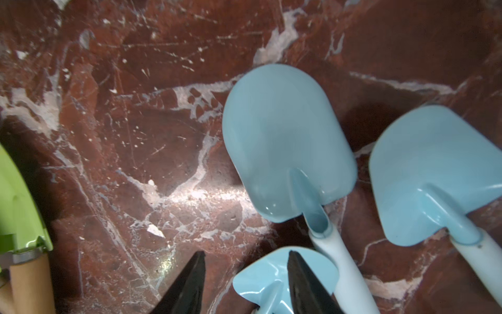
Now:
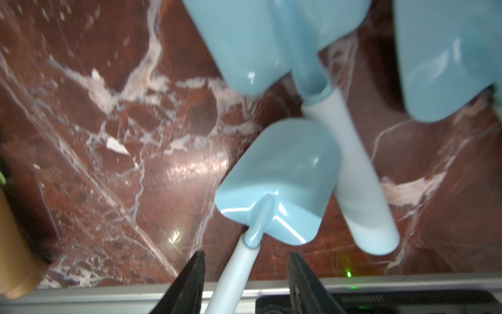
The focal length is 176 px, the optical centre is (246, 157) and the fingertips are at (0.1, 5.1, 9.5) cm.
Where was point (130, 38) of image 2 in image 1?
[183, 164]
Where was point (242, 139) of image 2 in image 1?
[259, 237]
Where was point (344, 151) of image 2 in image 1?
[340, 270]
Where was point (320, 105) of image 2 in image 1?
[323, 240]
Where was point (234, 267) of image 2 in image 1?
out of view
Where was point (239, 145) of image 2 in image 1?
[257, 241]
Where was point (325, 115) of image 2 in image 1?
[327, 248]
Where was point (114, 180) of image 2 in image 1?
[146, 255]
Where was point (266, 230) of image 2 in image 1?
[274, 311]
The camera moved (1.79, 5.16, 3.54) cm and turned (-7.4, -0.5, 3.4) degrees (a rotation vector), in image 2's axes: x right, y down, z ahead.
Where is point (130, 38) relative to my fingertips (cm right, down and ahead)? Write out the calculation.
In image 1: (183, 164)
Lens distortion: small, but non-square pixels can throw off triangulation
Estimated depth ≈ 9.7 cm
Right of the camera ≈ -6.4 cm
Down from the camera ≈ -6.1 cm
Offset = (right, down, depth) − fingertips = (-6.4, -6.1, 9.7) − (0.1, 5.1, 9.5) = (-6.5, -11.2, 0.2) cm
Would the fingertips close on that exact spot? no
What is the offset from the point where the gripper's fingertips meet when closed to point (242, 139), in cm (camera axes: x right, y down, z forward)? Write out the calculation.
In image 1: (259, 237)
Lens distortion: small, but non-square pixels can throw off triangulation
Estimated depth ≈ 11.4 cm
Right of the camera = (x − centre x) × depth / focal length = (242 − 246) × 11.4 / 176 = -0.3 cm
Down from the camera = (y − centre y) × depth / focal length = (139 − 157) × 11.4 / 176 = -1.2 cm
Offset = (right, down, depth) − fingertips = (-0.3, -1.2, 11.4) − (0.1, 5.1, 9.5) = (-0.4, -6.3, 1.9) cm
Would the fingertips close on that exact spot? no
